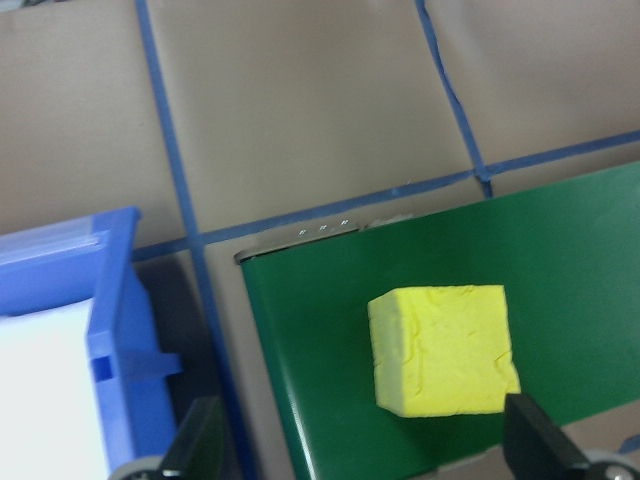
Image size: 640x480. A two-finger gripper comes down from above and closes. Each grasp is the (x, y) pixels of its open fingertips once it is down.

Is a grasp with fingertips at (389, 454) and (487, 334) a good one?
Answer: No

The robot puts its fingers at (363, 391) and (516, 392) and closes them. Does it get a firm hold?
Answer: Yes

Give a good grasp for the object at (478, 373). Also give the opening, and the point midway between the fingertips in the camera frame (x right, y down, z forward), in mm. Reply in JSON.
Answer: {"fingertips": [[426, 270], [442, 436]], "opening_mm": 90, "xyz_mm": [61, 61, 257]}

